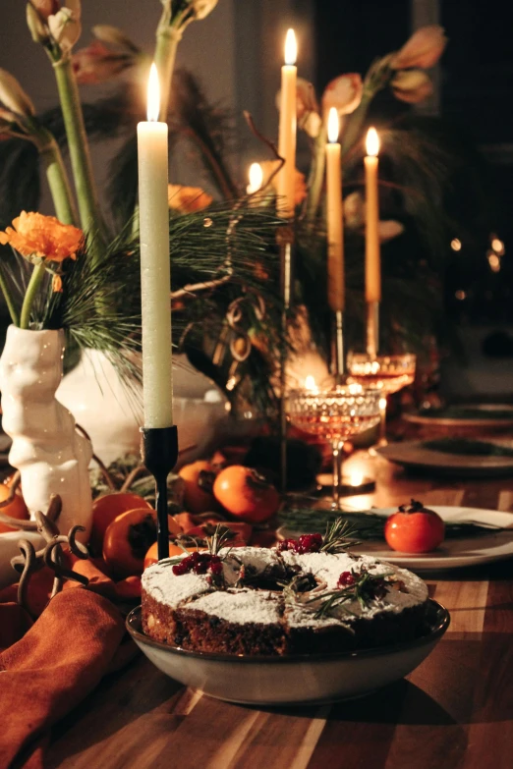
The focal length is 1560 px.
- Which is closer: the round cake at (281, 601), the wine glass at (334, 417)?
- the round cake
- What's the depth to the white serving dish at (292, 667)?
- 1.03m
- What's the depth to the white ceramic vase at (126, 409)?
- 1.76m
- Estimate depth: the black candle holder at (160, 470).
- 1.23m
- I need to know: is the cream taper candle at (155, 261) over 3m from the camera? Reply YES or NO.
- NO
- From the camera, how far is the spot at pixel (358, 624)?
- 1.05m
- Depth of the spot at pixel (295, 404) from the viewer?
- 1.78m
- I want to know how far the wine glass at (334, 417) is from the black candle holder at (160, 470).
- 0.54m
